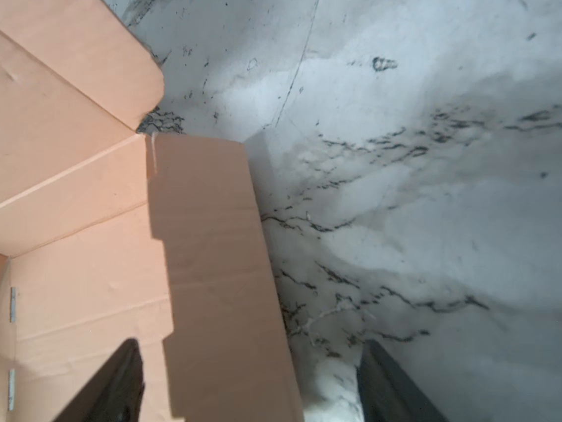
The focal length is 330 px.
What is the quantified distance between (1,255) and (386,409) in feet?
0.885

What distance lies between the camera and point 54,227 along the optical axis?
196 millimetres

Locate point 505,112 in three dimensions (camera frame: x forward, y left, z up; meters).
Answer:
(0.094, -0.061, 0.026)

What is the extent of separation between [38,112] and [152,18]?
14.5 cm

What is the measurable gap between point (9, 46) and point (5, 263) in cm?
21.3

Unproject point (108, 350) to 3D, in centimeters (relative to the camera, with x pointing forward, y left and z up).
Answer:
(18.2, 9.5, -7.0)

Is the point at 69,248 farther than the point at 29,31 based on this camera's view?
Yes

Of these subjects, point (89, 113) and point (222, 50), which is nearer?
point (89, 113)

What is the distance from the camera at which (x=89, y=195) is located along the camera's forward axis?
0.549 ft

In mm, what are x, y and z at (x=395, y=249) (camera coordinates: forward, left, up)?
(110, -36, -11)

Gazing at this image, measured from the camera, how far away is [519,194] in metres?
0.092

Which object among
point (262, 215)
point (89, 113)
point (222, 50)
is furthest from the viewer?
point (222, 50)

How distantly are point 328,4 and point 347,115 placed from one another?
0.151 ft

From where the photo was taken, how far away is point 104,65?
3.77 inches

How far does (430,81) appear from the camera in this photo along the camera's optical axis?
10.6 centimetres

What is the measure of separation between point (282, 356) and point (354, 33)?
0.367ft

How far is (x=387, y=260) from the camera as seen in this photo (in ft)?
0.365

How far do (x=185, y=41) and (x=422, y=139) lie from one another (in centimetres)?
15.1

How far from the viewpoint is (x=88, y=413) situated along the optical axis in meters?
0.070

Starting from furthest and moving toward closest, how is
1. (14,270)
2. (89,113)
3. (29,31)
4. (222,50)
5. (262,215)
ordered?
(14,270)
(222,50)
(262,215)
(89,113)
(29,31)

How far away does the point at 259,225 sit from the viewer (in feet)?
0.424

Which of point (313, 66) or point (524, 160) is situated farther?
point (313, 66)

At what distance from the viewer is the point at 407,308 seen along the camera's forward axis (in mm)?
108
